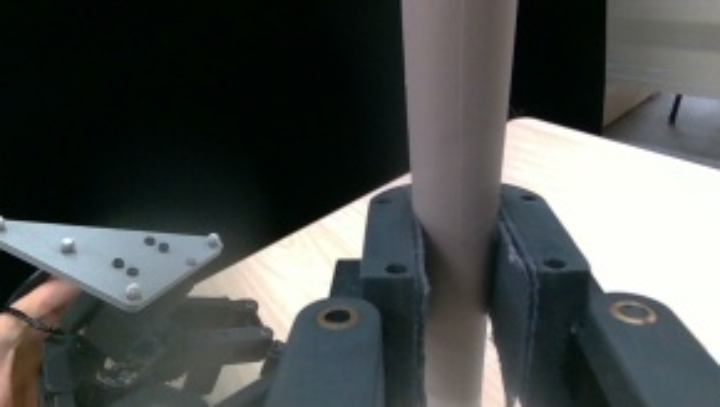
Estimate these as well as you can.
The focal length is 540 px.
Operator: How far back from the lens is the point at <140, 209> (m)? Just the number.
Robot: 1.30
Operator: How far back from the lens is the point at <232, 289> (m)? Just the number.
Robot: 0.53
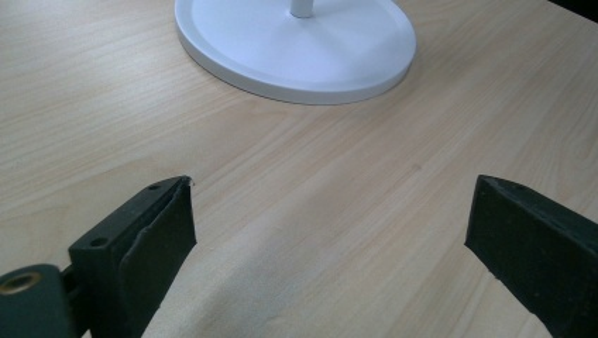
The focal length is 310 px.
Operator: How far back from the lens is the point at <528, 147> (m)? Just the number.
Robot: 0.23
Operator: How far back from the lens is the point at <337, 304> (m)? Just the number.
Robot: 0.14
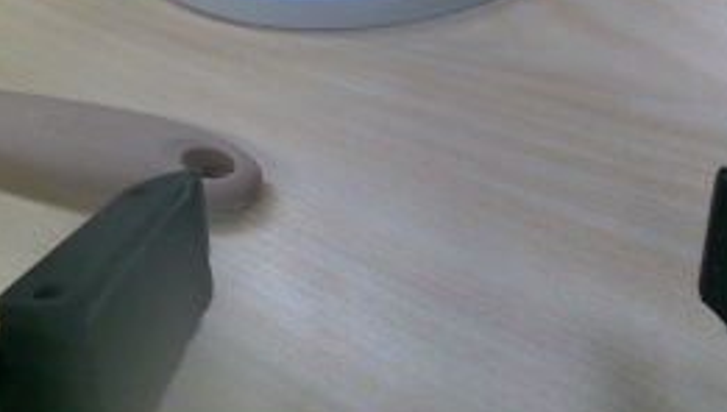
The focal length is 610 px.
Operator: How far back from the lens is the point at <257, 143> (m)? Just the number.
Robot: 0.16
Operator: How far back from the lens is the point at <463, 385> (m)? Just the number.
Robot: 0.12
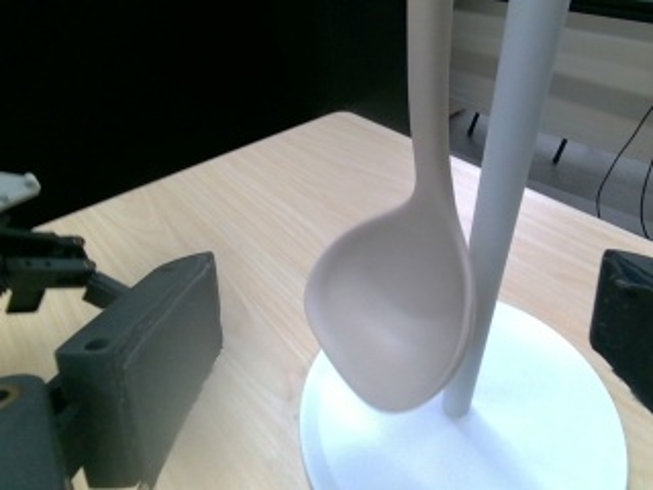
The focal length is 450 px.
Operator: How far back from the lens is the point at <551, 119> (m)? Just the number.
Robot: 1.41
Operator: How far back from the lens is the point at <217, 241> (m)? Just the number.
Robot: 0.48
